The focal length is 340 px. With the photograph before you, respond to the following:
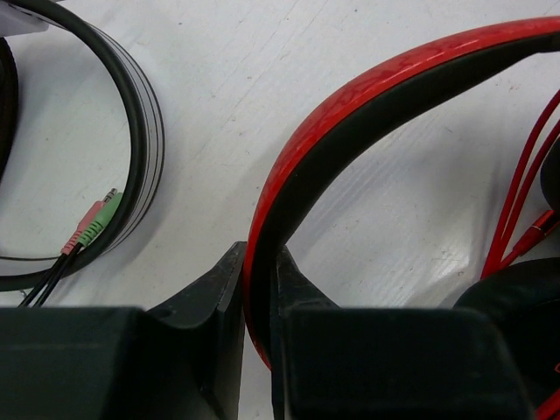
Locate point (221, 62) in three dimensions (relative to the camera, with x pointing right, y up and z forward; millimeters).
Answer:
(-29, 85, 193)

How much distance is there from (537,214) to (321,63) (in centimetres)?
13.1

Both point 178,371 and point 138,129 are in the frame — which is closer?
point 178,371

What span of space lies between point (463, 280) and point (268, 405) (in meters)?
0.116

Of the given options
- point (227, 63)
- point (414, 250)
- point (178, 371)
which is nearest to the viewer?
point (178, 371)

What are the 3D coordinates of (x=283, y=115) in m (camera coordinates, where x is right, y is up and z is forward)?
(0.006, 0.052, 0.185)

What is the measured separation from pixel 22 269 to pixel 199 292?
16.1 cm

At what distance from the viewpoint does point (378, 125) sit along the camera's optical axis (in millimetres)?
93

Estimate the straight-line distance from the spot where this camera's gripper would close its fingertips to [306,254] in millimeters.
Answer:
36

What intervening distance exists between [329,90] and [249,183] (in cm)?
6.5

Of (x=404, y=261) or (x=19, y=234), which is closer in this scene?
(x=404, y=261)

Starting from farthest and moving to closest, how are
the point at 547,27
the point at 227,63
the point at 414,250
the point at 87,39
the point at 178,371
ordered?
the point at 227,63
the point at 414,250
the point at 87,39
the point at 547,27
the point at 178,371

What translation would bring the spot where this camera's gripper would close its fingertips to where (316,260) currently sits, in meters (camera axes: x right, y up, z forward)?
(0.027, -0.007, 0.027)

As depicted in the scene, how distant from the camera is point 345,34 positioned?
0.183m

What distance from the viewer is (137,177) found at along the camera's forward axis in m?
0.156

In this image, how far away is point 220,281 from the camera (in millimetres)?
99

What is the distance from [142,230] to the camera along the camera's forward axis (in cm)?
19.3

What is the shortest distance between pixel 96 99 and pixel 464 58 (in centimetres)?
19.5

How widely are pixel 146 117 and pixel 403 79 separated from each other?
0.118m

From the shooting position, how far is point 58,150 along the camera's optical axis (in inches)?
8.05

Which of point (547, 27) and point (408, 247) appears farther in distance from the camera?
point (408, 247)

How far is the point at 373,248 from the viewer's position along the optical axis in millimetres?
173

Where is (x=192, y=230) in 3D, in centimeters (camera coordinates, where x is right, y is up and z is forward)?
(-4.5, -0.9, 18.8)

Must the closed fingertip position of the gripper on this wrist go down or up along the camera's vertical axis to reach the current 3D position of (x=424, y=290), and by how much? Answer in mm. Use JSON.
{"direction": "down", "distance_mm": 21}

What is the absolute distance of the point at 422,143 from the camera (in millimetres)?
173

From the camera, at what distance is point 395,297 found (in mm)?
169

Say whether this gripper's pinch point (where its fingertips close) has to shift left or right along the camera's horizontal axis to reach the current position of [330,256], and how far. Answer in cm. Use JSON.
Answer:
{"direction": "right", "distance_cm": 3.4}
